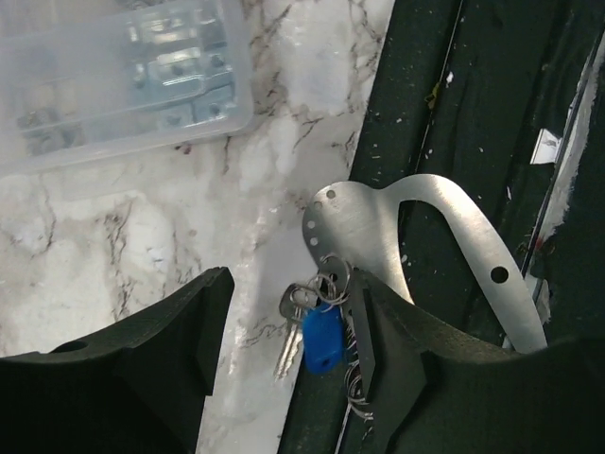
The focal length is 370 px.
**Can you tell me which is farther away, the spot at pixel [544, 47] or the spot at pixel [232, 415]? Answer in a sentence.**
When the spot at pixel [544, 47] and the spot at pixel [232, 415] are compared by camera distance, the farther is the spot at pixel [232, 415].

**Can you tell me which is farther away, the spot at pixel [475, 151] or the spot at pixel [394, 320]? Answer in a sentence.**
When the spot at pixel [475, 151] and the spot at pixel [394, 320] are compared by camera distance, the farther is the spot at pixel [475, 151].

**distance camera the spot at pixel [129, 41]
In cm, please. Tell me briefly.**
The spot at pixel [129, 41] sits 17.8 cm from the camera.

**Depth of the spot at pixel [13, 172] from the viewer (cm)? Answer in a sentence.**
In this image, the depth of the spot at pixel [13, 172] is roughly 19.6 cm.

